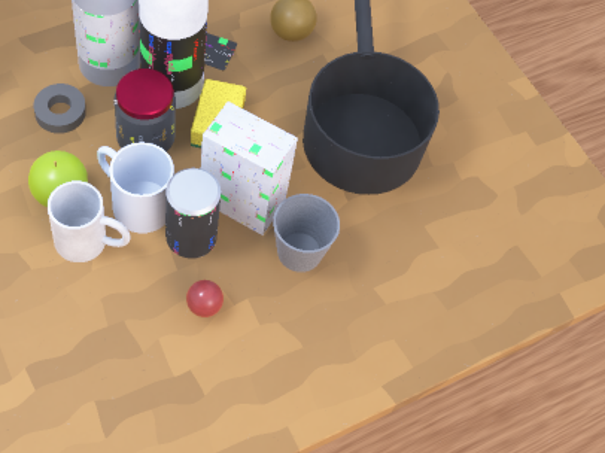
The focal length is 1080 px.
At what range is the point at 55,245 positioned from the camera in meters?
1.346

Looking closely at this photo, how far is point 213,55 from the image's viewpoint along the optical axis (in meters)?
1.533

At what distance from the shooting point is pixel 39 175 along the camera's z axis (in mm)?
1337

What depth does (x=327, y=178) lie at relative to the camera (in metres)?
1.447

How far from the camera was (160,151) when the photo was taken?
134.2 cm

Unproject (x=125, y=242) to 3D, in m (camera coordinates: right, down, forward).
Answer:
(-0.218, 0.020, 1.329)

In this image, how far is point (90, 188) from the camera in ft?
4.302

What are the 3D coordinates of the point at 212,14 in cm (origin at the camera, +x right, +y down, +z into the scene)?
(-13.2, -31.2, 157.0)

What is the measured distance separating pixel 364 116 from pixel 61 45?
0.443 m

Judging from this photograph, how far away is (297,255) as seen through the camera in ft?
4.352

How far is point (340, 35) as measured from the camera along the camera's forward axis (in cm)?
157.7

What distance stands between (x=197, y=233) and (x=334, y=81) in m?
0.315

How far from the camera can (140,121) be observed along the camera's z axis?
1.358 m

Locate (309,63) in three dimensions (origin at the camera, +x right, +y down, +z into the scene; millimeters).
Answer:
(10, -234, 1546)
